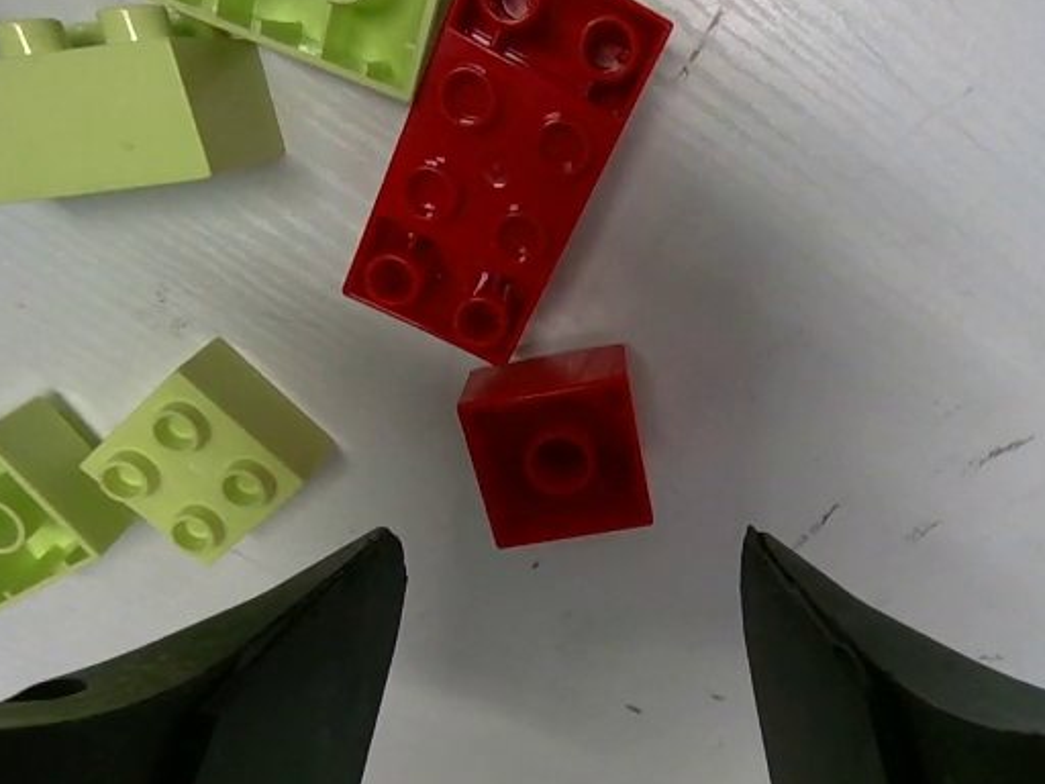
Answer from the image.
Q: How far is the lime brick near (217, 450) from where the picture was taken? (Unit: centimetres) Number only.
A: 15.3
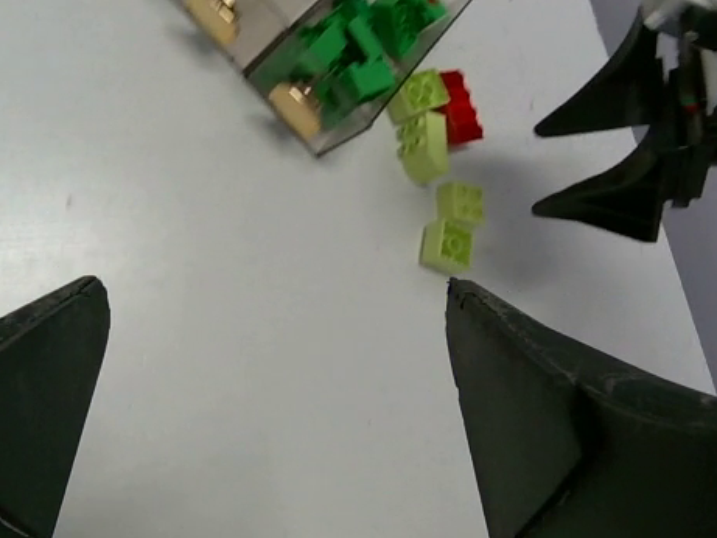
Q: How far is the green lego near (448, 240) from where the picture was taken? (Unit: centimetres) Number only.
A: 46.0
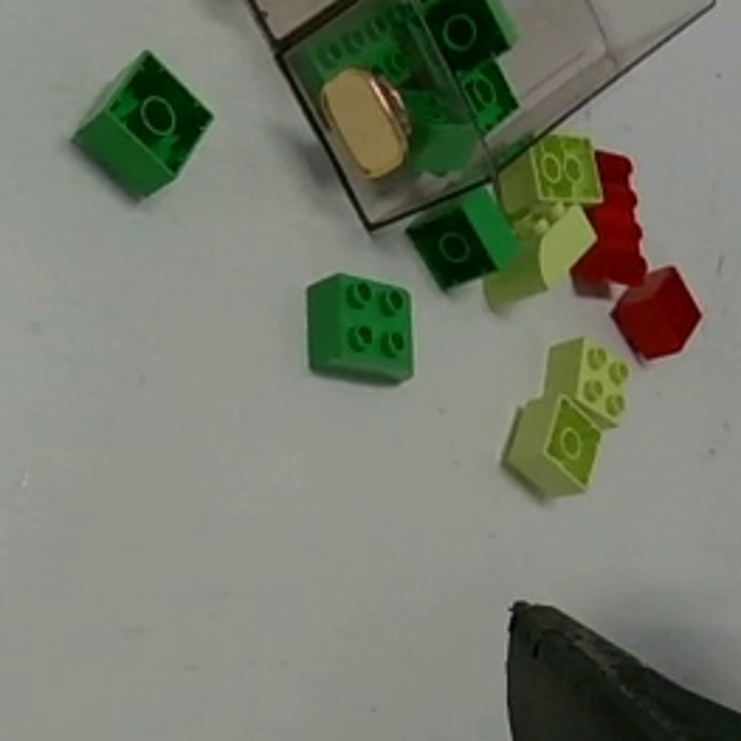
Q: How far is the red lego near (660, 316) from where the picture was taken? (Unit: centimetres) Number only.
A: 52.4
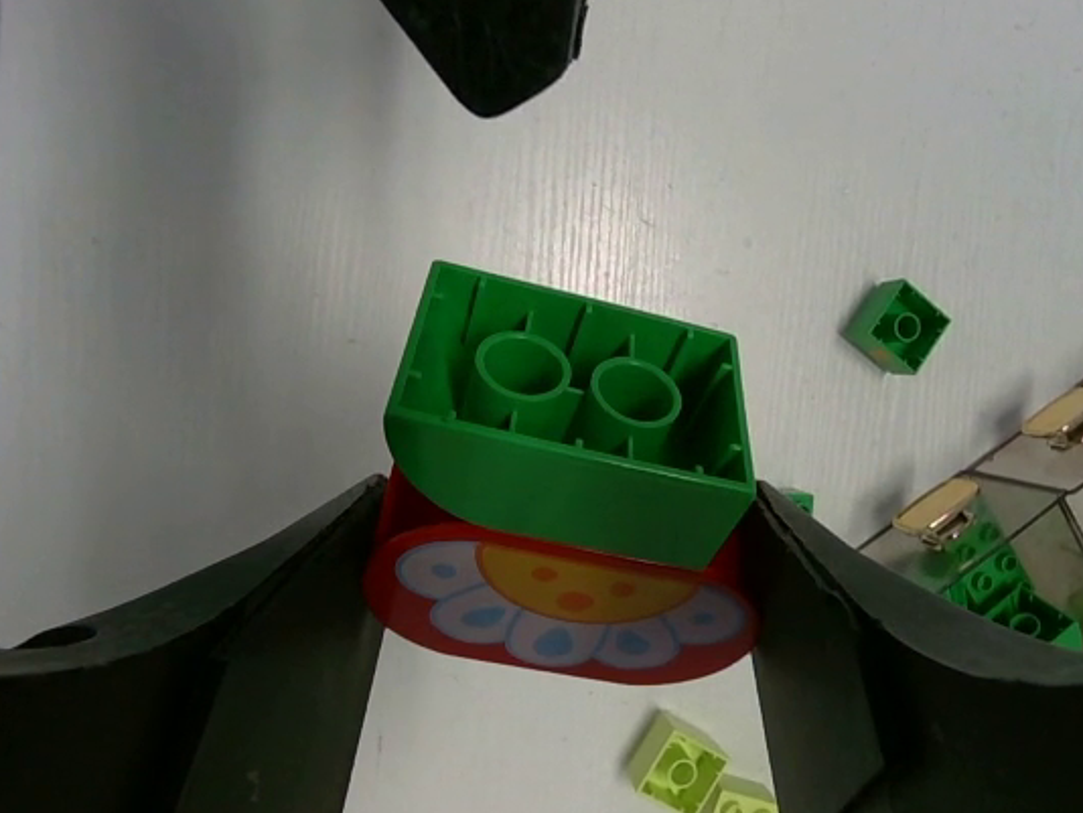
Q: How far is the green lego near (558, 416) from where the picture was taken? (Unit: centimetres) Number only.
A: 10.7
